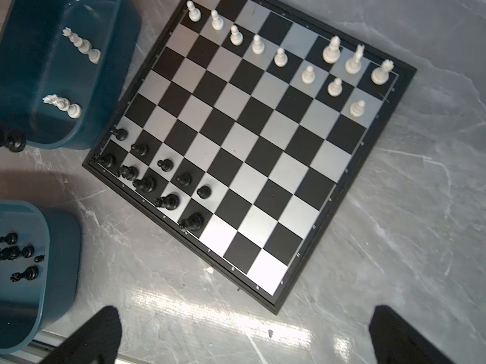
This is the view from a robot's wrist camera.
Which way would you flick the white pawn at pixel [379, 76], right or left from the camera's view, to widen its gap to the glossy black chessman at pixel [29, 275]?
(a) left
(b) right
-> (b) right
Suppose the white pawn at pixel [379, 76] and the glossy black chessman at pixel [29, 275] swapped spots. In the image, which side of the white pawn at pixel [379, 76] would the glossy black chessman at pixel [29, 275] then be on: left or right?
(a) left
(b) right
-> (b) right
